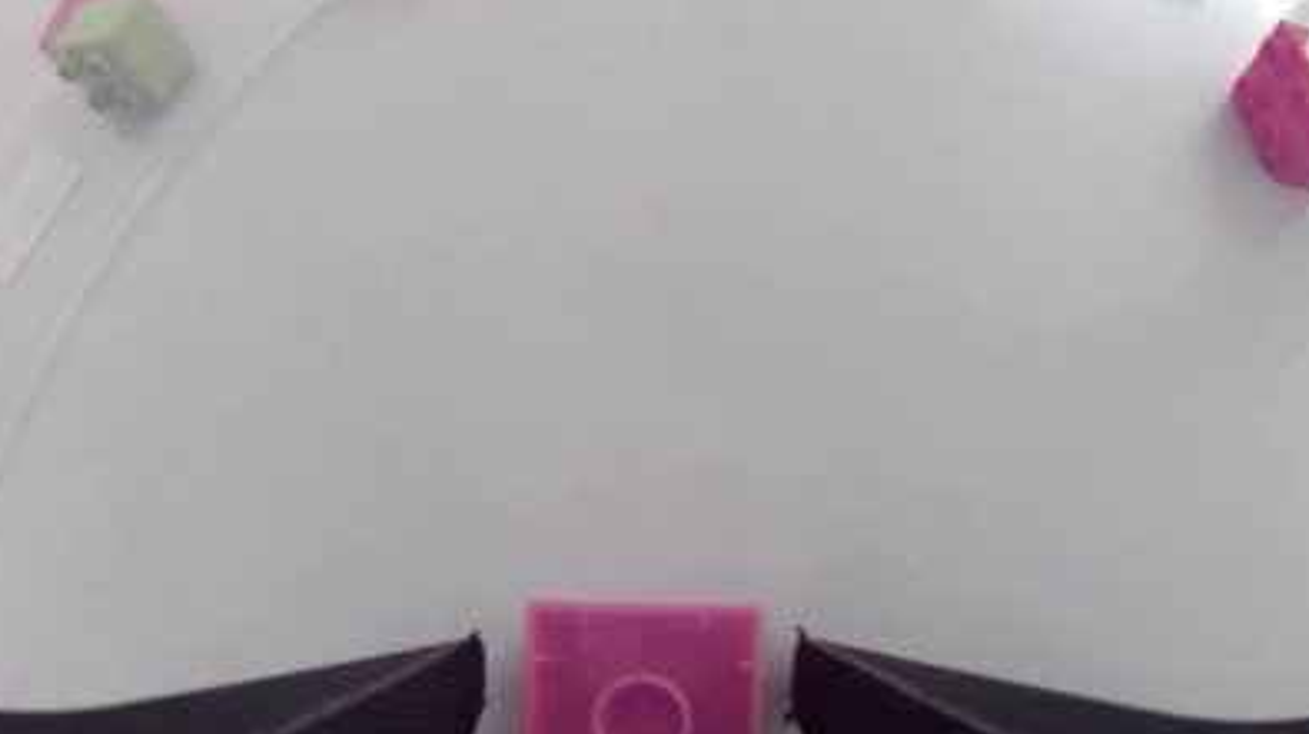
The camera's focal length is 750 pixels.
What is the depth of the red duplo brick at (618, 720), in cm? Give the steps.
Real size ~ 3.2 cm
Edge pixels: (519, 718), (761, 723)
Size in pixels = sqrt((761 - 519)**2 + (723 - 718)**2) = 242 px
Depth = focal length * real size / size in pixels = 750 * 3.2 / 242 = 9.9 cm
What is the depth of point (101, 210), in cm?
15.9
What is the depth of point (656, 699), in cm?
9.6
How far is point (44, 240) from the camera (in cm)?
15.9
